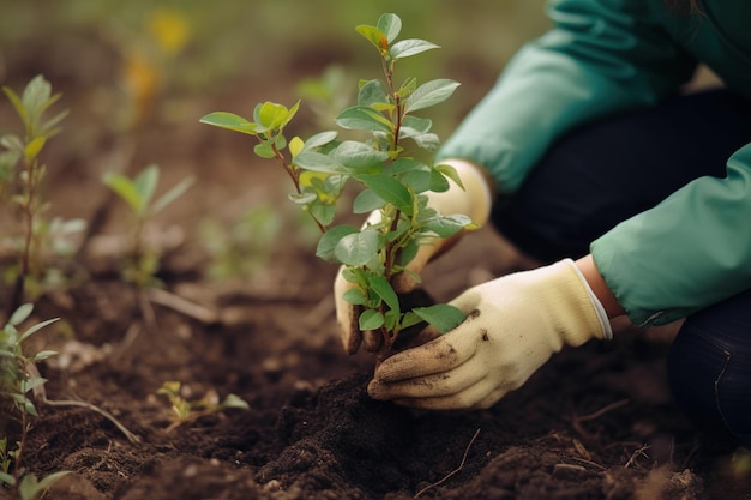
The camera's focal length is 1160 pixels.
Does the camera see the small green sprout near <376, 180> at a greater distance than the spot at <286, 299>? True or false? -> False.
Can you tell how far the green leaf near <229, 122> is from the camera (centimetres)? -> 90.6 cm.
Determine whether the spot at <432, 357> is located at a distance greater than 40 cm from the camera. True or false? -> True.
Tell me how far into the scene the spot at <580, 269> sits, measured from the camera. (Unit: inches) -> 40.3 in.
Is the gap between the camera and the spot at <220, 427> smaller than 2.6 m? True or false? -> True.
